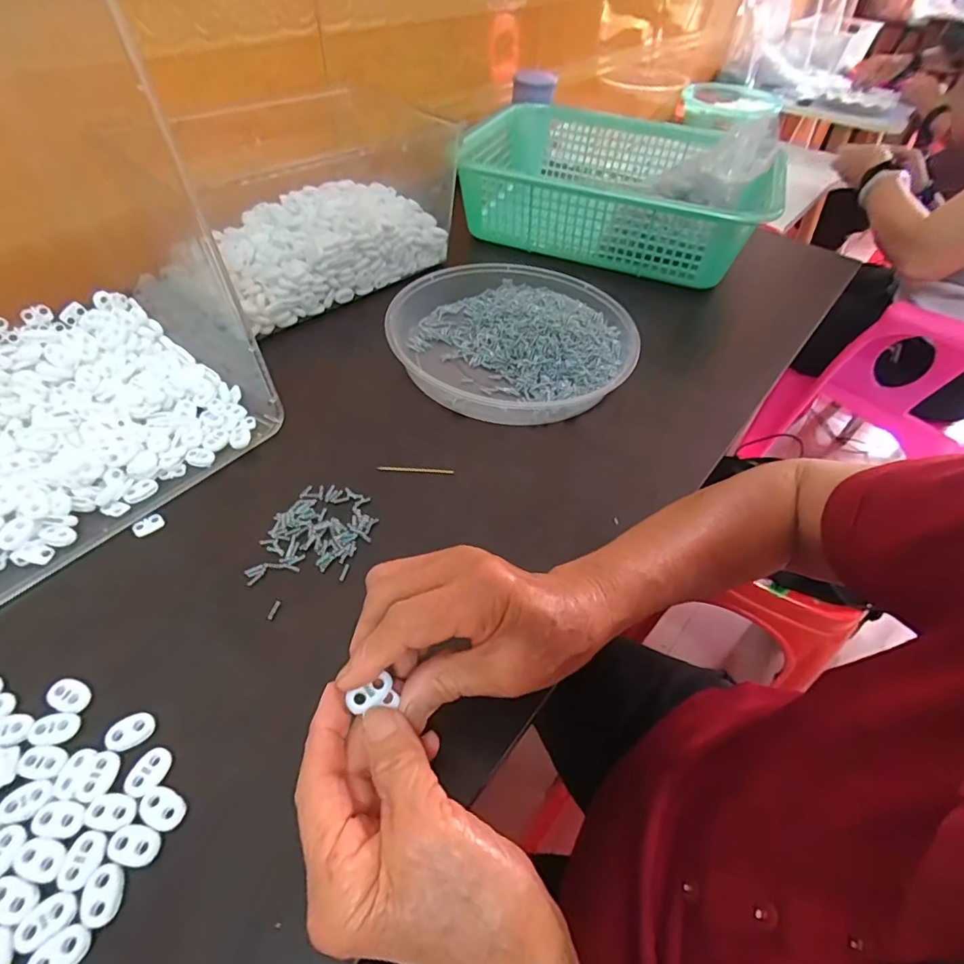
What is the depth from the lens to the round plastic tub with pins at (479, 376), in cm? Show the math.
Edges: (385, 337), (639, 337)
True size parallel to the image plane ≈ 24.7 cm
Size in the image = 639 - 385 = 254 px
Focal length ≈ 520 px
Depth = focal length · true size / size in the image = 520 · 24.7 / 254 = 50.6 cm
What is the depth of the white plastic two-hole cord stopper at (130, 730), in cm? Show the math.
Edges: (104, 745), (155, 720)
True size parallel to the image plane ≈ 3.0 cm
Size in the image = √((155 - 104)² + (745 - 720)²) = 57 px
Depth = focal length · true size / size in the image = 520 · 3.0 / 57 = 27.4 cm
